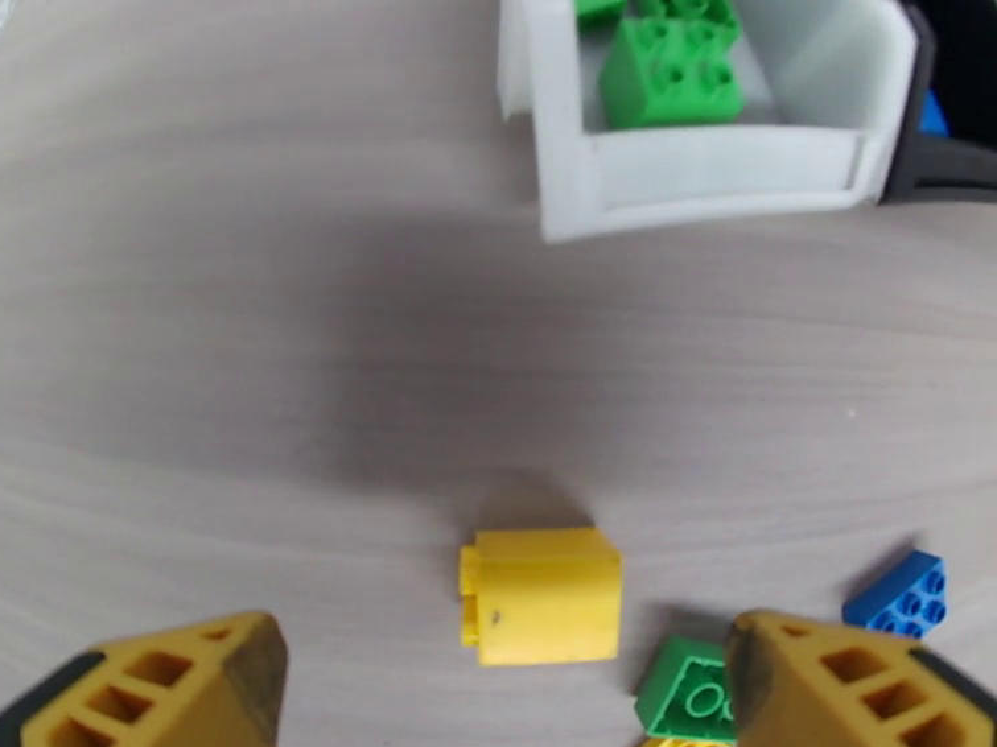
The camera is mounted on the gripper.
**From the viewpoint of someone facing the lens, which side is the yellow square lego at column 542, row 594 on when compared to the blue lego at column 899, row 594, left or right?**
right

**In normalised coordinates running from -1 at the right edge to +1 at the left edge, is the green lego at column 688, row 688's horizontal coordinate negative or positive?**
negative

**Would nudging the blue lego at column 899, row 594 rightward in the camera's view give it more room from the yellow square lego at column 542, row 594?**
yes

